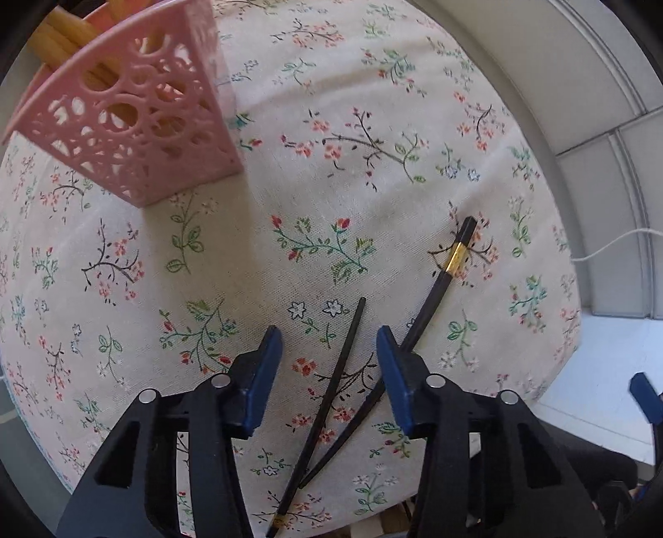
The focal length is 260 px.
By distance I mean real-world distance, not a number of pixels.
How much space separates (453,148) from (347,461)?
208 millimetres

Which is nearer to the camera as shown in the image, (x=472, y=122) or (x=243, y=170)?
(x=243, y=170)

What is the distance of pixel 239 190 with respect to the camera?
0.121 metres

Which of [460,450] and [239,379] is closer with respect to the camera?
[460,450]

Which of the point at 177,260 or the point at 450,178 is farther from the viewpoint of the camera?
the point at 450,178

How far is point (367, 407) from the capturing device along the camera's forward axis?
0.407 ft

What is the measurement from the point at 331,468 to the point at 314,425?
0.121 ft

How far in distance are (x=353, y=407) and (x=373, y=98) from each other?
186mm

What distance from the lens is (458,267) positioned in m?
0.138

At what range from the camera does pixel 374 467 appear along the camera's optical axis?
0.404 ft

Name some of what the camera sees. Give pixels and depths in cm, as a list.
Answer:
- pink perforated holder (137, 123): 5.6 cm
- floral tablecloth (373, 103): 13.5 cm

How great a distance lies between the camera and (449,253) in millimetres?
136

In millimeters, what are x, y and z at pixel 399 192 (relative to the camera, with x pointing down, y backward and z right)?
(-43, -133, 38)

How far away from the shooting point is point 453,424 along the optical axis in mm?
56

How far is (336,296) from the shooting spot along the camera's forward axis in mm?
126

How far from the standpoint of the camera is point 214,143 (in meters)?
0.089

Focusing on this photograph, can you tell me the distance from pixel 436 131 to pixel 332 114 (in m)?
0.069

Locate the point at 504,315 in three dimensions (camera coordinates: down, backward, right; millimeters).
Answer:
(30, -141, 117)
